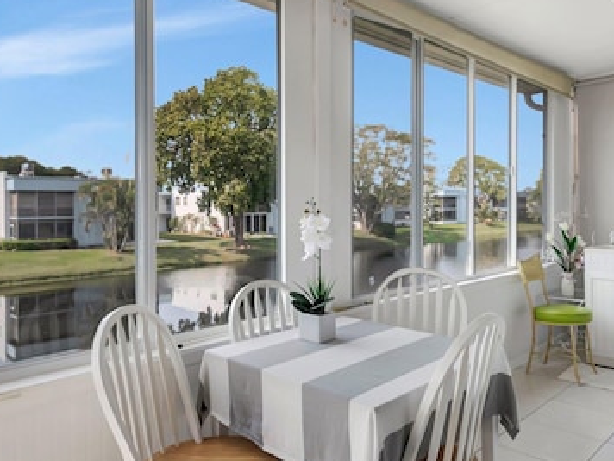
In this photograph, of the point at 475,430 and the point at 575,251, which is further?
the point at 575,251

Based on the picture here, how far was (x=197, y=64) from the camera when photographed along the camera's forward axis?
224 centimetres

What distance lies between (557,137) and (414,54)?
2097mm

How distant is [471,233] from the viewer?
12.6 feet

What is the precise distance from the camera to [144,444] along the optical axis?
168cm

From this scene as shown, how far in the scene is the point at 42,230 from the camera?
1.87 meters

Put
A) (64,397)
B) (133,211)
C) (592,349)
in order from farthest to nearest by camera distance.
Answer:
(592,349), (133,211), (64,397)

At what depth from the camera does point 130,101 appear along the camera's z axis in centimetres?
203

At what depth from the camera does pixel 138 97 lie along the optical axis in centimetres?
205

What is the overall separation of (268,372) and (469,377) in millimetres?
624

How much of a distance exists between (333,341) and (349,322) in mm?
309

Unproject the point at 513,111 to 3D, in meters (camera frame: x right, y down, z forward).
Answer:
(1.69, -0.98, 4.17)

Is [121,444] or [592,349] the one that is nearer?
[121,444]

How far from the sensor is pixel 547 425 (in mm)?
3034

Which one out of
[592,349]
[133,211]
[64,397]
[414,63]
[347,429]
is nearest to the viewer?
[347,429]

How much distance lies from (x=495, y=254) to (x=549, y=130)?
134cm

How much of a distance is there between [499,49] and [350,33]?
154 centimetres

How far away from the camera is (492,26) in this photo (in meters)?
3.40

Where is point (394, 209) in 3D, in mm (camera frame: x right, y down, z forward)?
(538, -134, 3167)

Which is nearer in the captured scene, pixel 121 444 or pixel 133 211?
pixel 121 444

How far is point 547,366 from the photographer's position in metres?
4.05

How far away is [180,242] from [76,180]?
492mm

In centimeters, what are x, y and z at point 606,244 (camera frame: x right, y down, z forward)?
(269, 11, 462)
